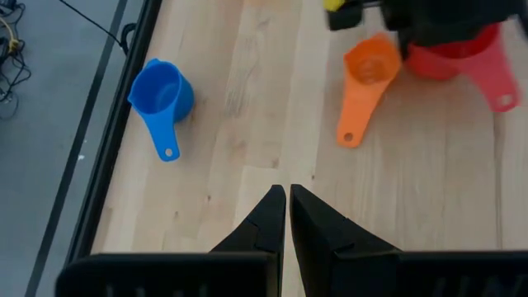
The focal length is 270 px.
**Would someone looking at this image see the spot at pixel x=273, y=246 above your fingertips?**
No.

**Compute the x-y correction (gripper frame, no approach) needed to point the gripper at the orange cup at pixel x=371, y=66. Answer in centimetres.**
Right by 10.5 cm / up by 4.4 cm.

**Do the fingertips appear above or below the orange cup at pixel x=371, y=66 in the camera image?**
Below.

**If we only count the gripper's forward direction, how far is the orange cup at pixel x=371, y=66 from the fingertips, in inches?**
About 8.3 in.

